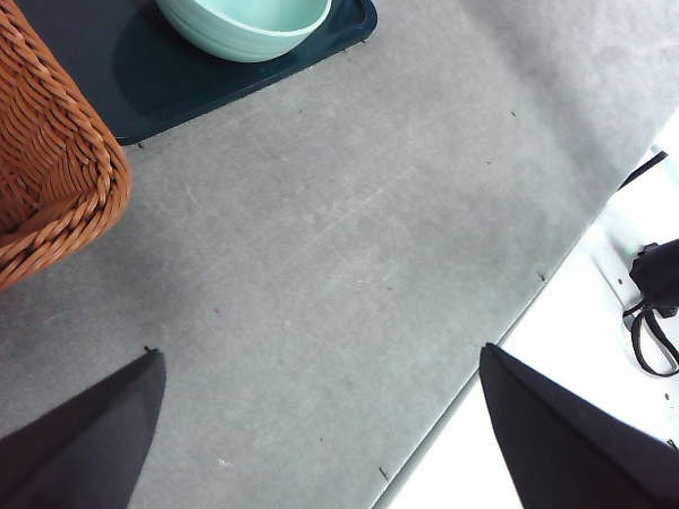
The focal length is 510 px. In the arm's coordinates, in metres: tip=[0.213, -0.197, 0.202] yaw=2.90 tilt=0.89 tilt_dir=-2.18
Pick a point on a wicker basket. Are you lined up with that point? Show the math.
Wicker basket: at (42, 174)
Where the gripper would land if it went straight down: (191, 431)
Error right in the image ≈ -0.092 m
Error up in the image ≈ 0.115 m
Image right, in the arm's axes = (cos(yaw), sin(yaw)) = (cos(2.90), sin(2.90)) = (-0.971, 0.239)
Image up, in the arm's axes = (-sin(yaw), cos(yaw)) = (-0.239, -0.971)
Move = error right * image right + error up * image up = -0.092 * (-0.971, 0.239) + 0.115 * (-0.239, -0.971) = (0.062, -0.134) m
New position = tip + move = (0.213, -0.197) + (0.062, -0.134) = (0.275, -0.331) m
Length of the move = sqrt(0.062^2 + (-0.134)^2) = 0.148 m
Lined up (within 0.02 m)? 0.148 >= 0.02, so no
